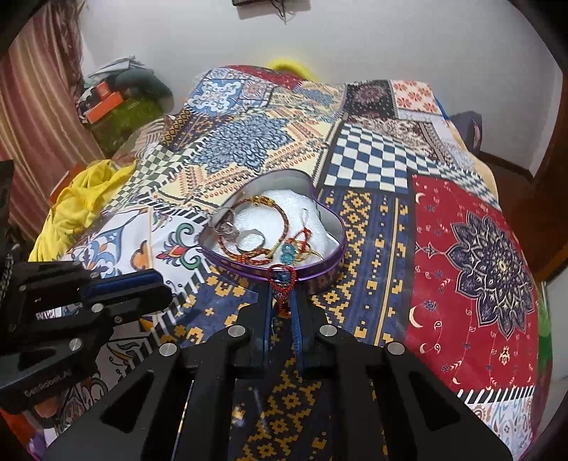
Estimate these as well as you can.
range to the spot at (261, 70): 556 millimetres
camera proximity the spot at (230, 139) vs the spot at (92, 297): The spot at (92, 297)
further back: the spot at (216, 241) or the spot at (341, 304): The spot at (216, 241)
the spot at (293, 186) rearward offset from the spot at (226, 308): 35 millimetres
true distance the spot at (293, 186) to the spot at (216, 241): 78 millimetres
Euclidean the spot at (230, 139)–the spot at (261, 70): 490 millimetres
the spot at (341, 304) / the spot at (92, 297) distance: 150 millimetres
